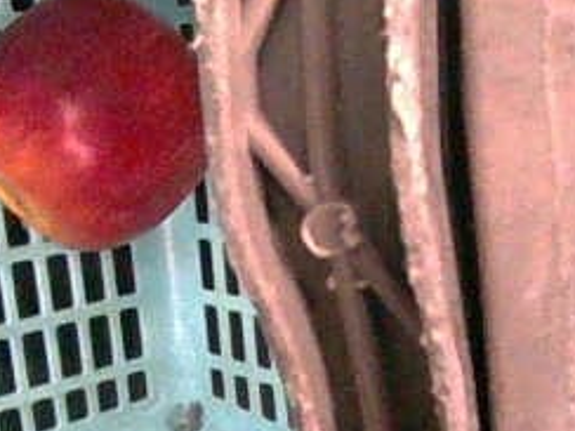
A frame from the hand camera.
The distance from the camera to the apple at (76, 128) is 10.3in.
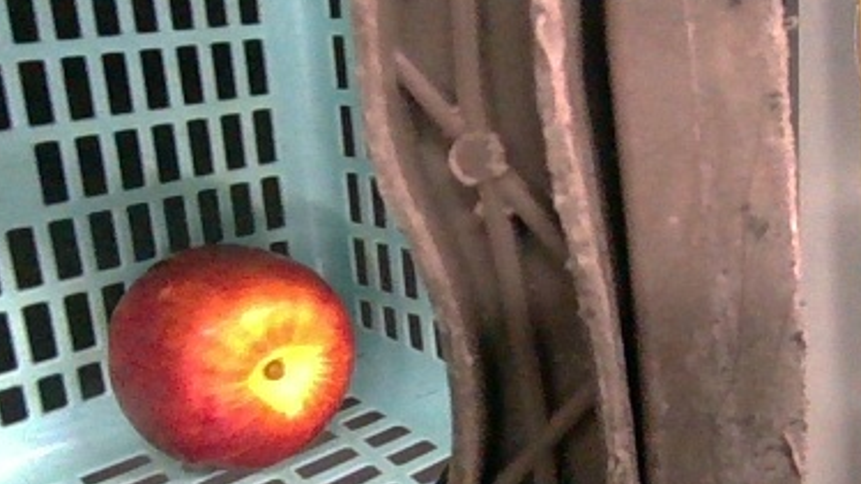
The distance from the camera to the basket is 11.6in.
